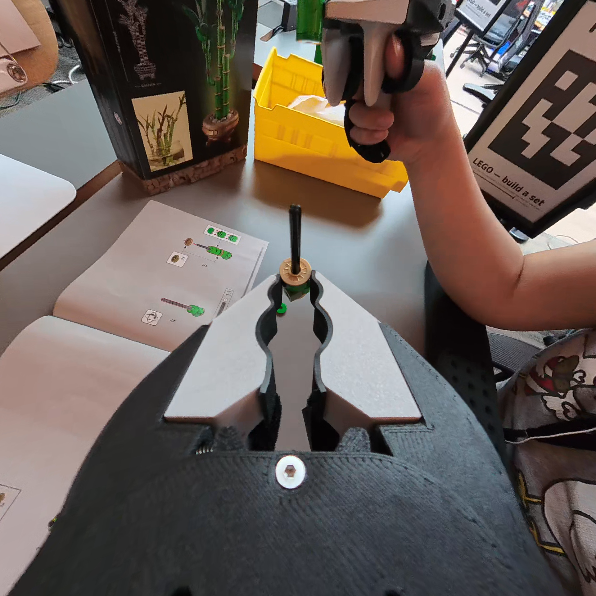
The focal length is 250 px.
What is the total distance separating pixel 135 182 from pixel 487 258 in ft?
1.568

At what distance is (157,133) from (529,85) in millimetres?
603

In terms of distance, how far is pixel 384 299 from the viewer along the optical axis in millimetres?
382

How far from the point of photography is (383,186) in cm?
47.7

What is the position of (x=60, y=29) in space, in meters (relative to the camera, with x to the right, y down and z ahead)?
(-1.531, -1.728, 1.611)

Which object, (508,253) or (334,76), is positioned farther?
(508,253)

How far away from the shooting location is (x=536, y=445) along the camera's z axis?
29.9 centimetres

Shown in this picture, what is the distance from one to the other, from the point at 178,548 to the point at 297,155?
1.631ft

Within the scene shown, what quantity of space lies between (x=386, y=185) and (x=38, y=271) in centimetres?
52.6

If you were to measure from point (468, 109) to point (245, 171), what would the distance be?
4063mm

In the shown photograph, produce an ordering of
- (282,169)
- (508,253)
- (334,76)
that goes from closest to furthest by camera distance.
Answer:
(334,76) → (508,253) → (282,169)

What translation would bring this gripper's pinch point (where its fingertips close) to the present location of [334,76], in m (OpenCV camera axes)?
(0.030, -0.165, 0.050)

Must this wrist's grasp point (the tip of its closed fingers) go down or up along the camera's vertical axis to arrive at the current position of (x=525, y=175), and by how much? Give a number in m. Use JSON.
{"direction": "up", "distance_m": 0.228}

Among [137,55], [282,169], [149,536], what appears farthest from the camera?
[282,169]

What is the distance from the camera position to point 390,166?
0.438m

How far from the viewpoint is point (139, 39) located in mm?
236

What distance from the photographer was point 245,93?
0.362 m

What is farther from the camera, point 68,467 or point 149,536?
point 68,467

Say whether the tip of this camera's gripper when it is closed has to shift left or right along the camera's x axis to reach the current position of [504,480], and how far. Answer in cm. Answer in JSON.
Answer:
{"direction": "right", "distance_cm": 4.4}

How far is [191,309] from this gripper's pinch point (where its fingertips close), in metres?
0.189

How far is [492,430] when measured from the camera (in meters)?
0.299

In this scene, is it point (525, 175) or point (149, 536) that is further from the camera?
point (525, 175)

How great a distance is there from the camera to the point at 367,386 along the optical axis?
0.072m

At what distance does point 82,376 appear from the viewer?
22.8 cm

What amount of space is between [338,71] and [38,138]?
429mm

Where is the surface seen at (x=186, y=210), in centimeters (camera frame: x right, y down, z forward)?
(-16.2, -12.7, 36.3)

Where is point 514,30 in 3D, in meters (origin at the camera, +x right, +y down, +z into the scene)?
(2.925, -3.612, 3.374)
